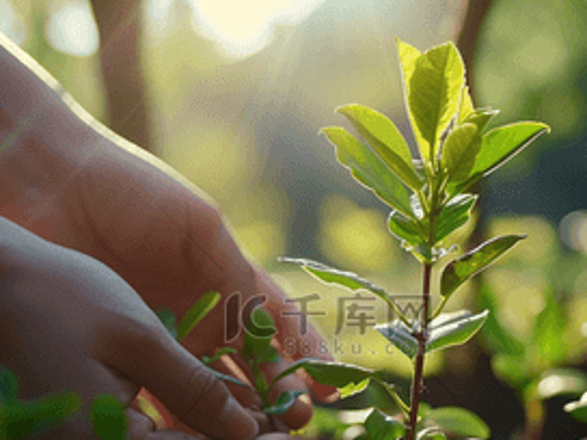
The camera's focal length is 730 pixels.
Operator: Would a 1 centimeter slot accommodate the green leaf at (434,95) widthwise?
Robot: no
